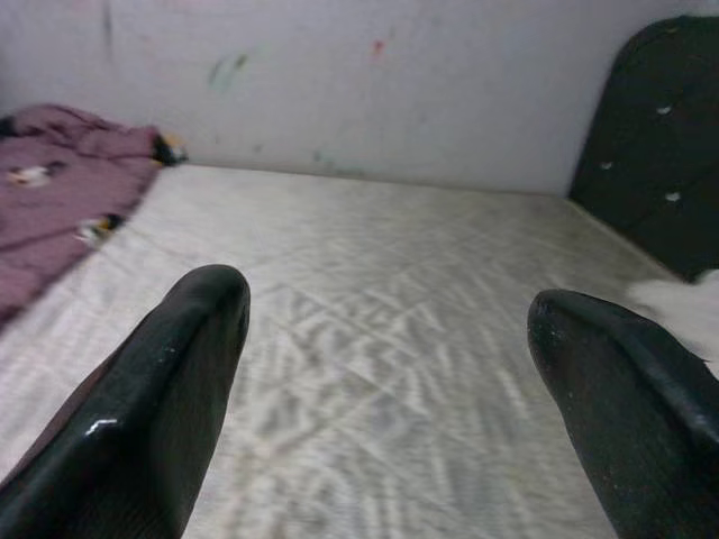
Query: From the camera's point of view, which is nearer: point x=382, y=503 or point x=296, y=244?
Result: Point x=382, y=503.
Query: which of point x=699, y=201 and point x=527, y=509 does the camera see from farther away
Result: Point x=699, y=201.
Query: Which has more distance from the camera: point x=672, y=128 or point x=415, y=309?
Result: Point x=672, y=128.
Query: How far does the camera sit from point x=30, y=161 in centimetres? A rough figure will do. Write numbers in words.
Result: One hundred seven centimetres.
